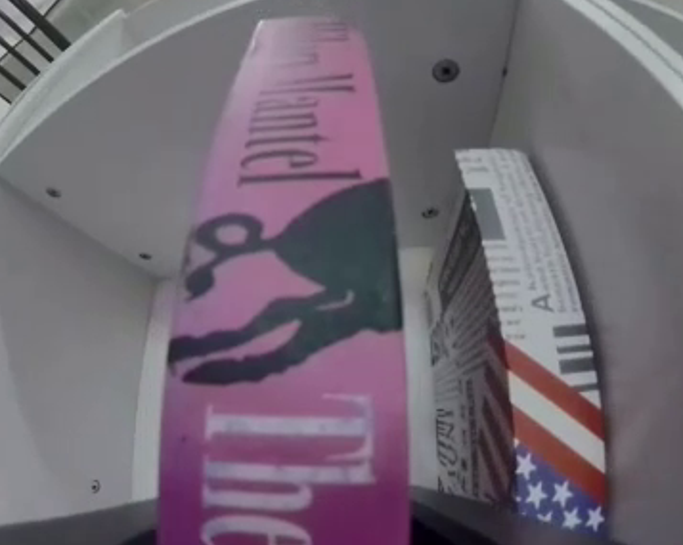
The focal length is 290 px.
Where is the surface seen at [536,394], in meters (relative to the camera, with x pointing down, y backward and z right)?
(0.038, -0.084, 0.068)

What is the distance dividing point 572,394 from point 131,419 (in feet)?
1.321

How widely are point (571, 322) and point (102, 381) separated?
0.389 meters

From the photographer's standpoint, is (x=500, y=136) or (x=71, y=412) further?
(x=71, y=412)

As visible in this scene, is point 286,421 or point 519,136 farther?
point 519,136

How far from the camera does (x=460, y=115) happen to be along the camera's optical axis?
173mm

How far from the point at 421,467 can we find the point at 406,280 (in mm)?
179

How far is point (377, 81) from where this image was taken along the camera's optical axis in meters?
0.156

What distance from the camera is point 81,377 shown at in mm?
216

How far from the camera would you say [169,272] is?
34.0 cm

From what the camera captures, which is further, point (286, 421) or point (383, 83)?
point (383, 83)

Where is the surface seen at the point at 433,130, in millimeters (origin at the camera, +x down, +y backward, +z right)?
(-93, -184, 59)

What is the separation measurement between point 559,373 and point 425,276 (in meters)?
0.209

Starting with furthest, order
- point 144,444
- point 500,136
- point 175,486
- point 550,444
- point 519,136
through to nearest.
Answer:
point 144,444, point 500,136, point 519,136, point 550,444, point 175,486

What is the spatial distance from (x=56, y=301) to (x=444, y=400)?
0.363 metres

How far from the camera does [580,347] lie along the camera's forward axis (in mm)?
87

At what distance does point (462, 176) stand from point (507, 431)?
110mm

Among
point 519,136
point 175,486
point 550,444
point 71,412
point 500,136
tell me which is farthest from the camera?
point 71,412

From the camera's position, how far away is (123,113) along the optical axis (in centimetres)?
15.3

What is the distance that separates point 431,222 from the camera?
267 mm

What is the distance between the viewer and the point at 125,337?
0.287 meters

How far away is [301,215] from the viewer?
65 mm

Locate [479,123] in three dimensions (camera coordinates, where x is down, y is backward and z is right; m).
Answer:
(-0.097, -0.175, 0.086)
